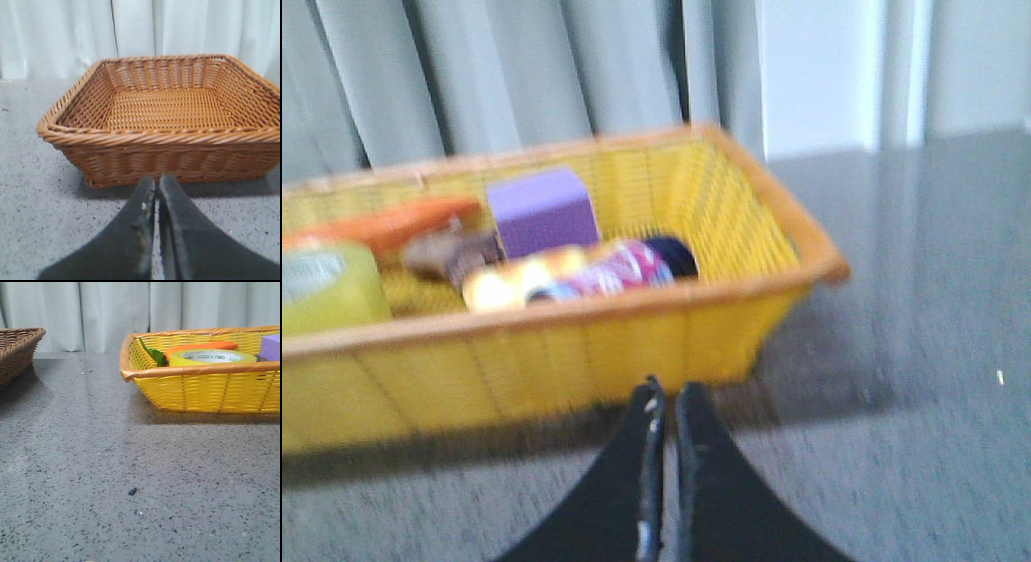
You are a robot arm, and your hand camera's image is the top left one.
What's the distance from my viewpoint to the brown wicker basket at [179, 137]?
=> 21.8 cm.
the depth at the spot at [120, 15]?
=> 59.0 cm.
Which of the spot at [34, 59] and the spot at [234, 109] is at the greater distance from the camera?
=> The spot at [34, 59].
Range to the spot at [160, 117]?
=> 40.3 cm.
